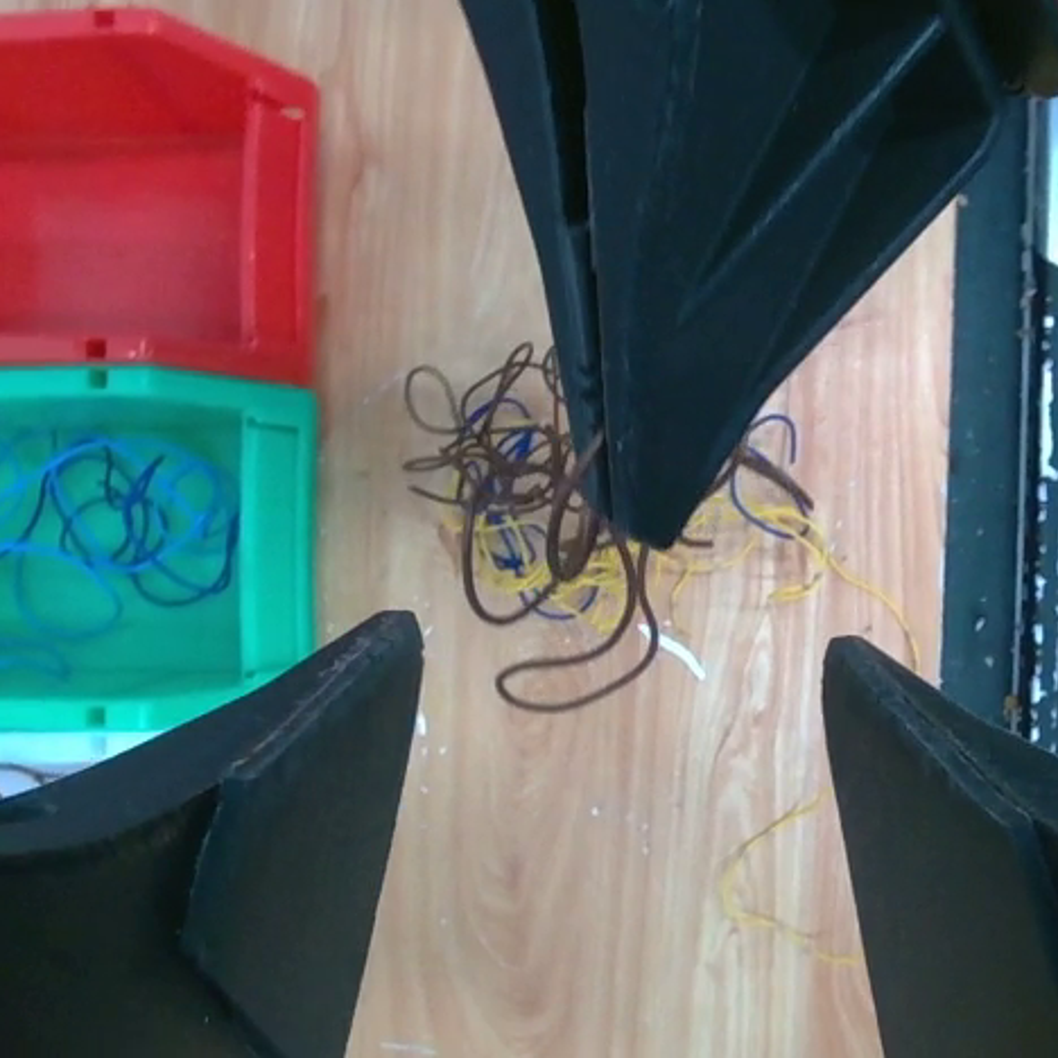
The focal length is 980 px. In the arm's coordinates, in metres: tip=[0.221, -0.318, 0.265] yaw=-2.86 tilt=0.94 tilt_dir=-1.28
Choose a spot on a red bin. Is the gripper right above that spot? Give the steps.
Red bin: pixel (23, 193)
Spot straight below the gripper: (637, 610)
Error right in the picture ≈ -0.257 m
Error up in the picture ≈ 0.168 m
Picture right, in the arm's axes = (cos(yaw), sin(yaw)) = (cos(-2.86), sin(-2.86)) = (-0.961, -0.278)
Picture up, in the arm's axes = (-sin(yaw), cos(yaw)) = (0.278, -0.961)
Move = error right × picture right + error up × picture up = -0.257 × (-0.961, -0.278) + 0.168 × (0.278, -0.961) = (0.294, -0.090) m
Target = tip + move = (0.221, -0.318) + (0.294, -0.090) = (0.515, -0.408) m
Length of the move = √(0.294² + (-0.090)²) = 0.307 m
Lined up (within 0.02 m)? 0.307 ≥ 0.02, so no
